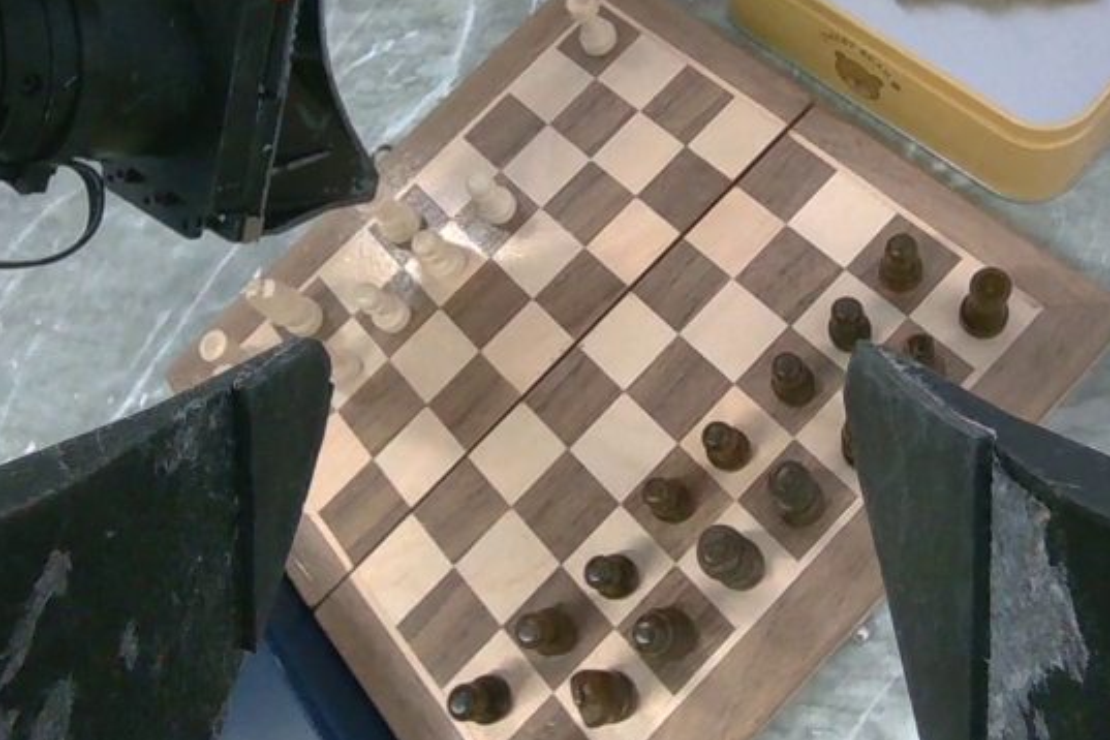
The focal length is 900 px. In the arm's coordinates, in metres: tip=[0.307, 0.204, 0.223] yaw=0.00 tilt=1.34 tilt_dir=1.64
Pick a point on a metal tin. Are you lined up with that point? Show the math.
Metal tin: at (887, 75)
Spot straight below the gripper: (748, 535)
Gap right in the picture ≈ 0.069 m
Gap up in the picture ≈ 0.175 m
Picture right, in the arm's axes = (cos(yaw), sin(yaw)) = (cos(0.00), sin(0.00)) = (1.000, 0.000)
Picture up, in the arm's axes = (-sin(yaw), cos(yaw)) = (0.000, 1.000)
Move = gap right × picture right + gap up × picture up = 0.069 × (1.000, 0.000) + 0.175 × (0.000, 1.000) = (0.069, 0.175) m
New position = tip + move = (0.307, 0.204) + (0.069, 0.175) = (0.376, 0.379) m
Length of the move = √(0.069² + 0.175²) = 0.188 m
Lined up (within 0.02 m)? 0.188 ≥ 0.02, so no
